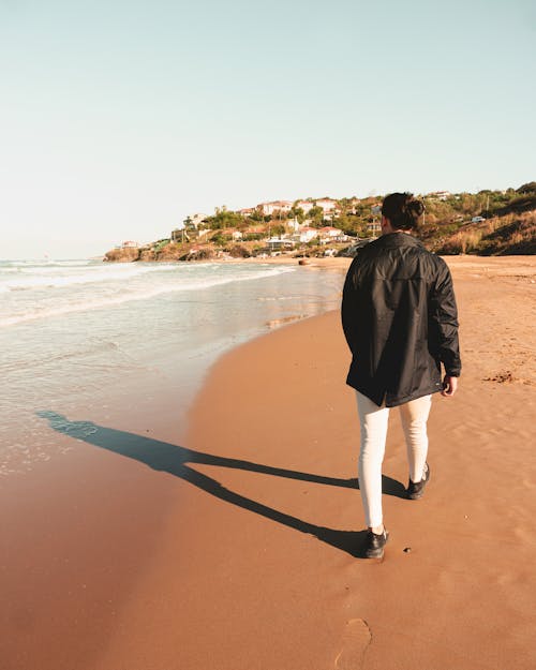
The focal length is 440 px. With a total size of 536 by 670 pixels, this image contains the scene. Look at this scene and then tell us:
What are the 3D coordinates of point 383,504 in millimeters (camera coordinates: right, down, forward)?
(780, 1146, 2961)

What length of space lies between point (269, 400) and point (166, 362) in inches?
99.5

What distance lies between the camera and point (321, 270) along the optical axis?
40.4 m

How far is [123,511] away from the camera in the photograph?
3000 millimetres

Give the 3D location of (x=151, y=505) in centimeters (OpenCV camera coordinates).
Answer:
(-82, 120, 307)

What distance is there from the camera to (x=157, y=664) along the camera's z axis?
184 centimetres

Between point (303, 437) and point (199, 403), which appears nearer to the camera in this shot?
point (303, 437)

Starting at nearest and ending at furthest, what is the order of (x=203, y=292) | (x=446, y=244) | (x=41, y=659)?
(x=41, y=659)
(x=203, y=292)
(x=446, y=244)

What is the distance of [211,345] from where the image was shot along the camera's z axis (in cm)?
847

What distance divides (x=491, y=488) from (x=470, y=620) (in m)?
1.27

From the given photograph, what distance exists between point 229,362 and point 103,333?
389cm

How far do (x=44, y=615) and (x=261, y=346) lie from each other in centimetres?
632

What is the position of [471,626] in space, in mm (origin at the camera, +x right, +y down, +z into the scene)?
(898, 1289, 1935)

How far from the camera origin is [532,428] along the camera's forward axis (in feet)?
12.9

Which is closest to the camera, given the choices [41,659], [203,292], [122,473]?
[41,659]

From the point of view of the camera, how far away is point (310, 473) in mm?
3443

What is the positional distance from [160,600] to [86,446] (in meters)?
2.22

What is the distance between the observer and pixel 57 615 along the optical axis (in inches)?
82.8

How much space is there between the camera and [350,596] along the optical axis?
7.02 feet

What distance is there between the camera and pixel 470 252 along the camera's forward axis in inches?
1609

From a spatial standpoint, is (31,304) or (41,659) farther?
(31,304)

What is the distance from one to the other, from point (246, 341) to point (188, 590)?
6730mm

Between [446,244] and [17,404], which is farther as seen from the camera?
[446,244]
